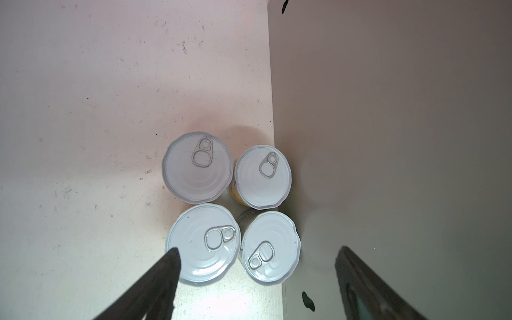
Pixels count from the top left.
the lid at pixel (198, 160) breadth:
0.073 metres.
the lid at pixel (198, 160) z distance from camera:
0.198 metres.
